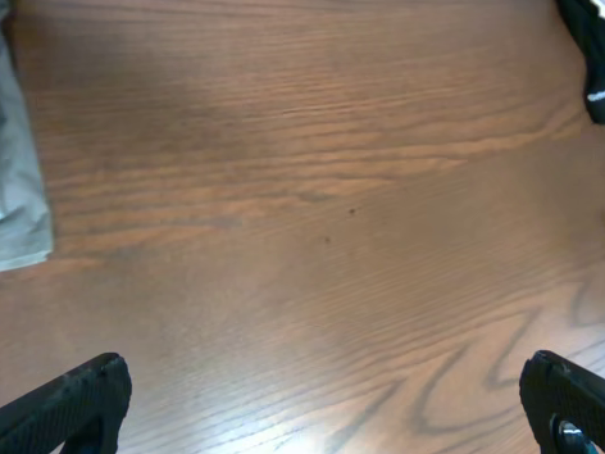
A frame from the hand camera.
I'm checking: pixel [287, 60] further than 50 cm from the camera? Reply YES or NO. NO
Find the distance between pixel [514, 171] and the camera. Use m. 0.478 m
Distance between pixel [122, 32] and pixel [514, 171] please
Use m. 0.432 m
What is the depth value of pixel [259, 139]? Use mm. 382 mm
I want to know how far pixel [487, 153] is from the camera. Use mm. 469 mm
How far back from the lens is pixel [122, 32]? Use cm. 36.0 cm
